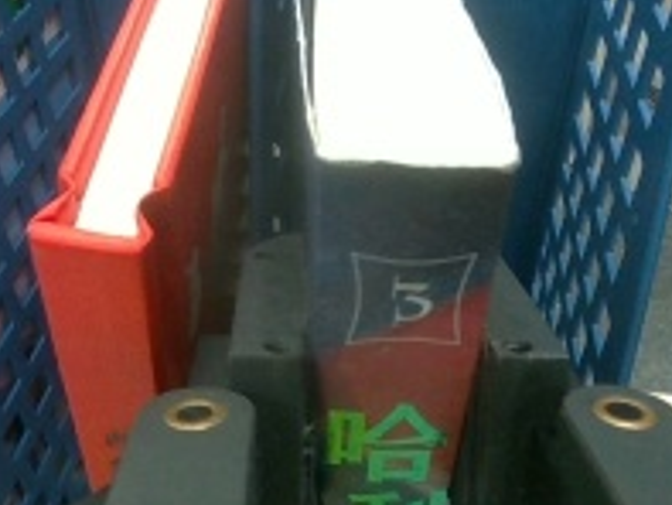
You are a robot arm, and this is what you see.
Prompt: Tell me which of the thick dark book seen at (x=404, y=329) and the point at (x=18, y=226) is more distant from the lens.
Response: The point at (x=18, y=226), by depth.

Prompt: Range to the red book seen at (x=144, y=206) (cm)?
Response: 7 cm from the camera.

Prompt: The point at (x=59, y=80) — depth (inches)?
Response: About 9 in.

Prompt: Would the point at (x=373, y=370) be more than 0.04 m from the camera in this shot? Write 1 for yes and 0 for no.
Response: 1

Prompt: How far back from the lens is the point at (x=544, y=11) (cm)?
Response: 23 cm, roughly.

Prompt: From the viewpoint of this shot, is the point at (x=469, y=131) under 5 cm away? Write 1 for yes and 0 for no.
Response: 0

